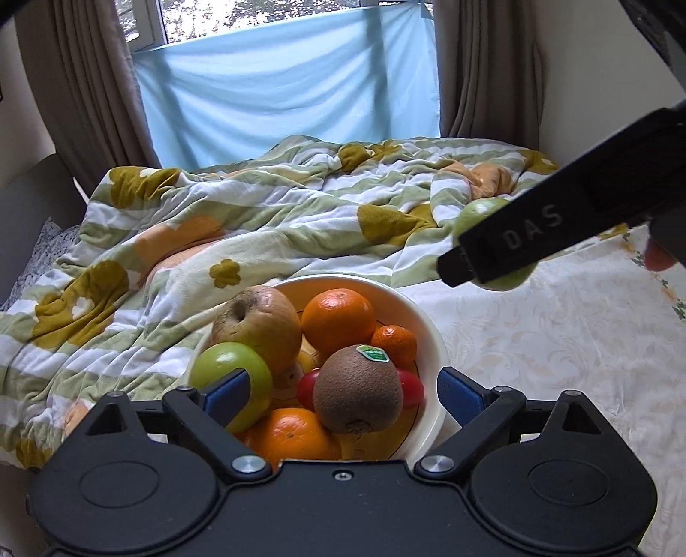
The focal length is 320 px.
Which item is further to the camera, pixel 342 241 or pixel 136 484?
pixel 342 241

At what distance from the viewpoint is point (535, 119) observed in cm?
102.4

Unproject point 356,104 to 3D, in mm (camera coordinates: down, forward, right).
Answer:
(-845, 1197, 56)

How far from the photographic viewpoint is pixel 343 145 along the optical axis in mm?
1084

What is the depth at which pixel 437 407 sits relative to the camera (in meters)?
0.186

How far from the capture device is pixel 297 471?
0.201 feet

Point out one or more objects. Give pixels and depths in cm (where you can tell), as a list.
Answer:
- small green apple (228, 367)
- white patterned tablecloth (558, 343): 23.6 cm
- brownish apple (257, 328): 20.7 cm
- brown kiwi (358, 390): 16.9 cm
- white bowl (433, 339): 22.1 cm

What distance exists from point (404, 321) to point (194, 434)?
0.652ft

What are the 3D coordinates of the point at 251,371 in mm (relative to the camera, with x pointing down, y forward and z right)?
(40, 172, -51)

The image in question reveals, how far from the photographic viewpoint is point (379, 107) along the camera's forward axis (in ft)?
3.998

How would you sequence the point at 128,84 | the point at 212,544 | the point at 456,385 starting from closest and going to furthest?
the point at 212,544 → the point at 456,385 → the point at 128,84

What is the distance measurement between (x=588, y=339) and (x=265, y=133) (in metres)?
1.377

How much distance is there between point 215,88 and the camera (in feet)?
3.447

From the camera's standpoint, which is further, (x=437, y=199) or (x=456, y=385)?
(x=437, y=199)

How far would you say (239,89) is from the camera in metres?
1.077

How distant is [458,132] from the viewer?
3.860 ft

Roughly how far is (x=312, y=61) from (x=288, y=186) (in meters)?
0.721

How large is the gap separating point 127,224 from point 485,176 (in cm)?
102.5
